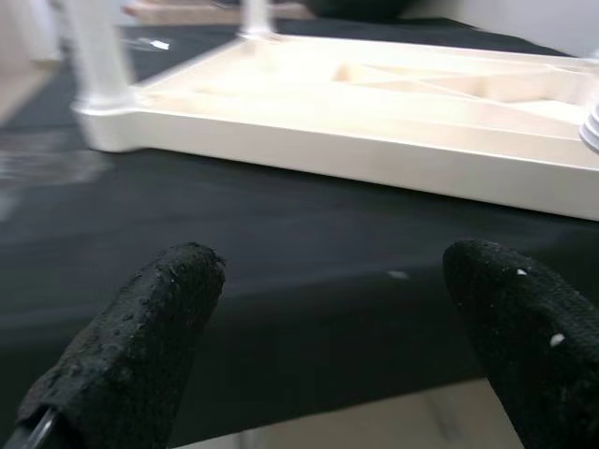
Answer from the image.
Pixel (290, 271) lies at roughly 20.2 cm from the camera.
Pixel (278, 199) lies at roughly 25.1 cm from the camera.
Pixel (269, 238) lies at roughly 22.1 cm from the camera.
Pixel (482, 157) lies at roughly 23.3 cm from the camera.
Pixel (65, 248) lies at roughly 20.9 cm from the camera.
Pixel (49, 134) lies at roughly 32.3 cm from the camera.
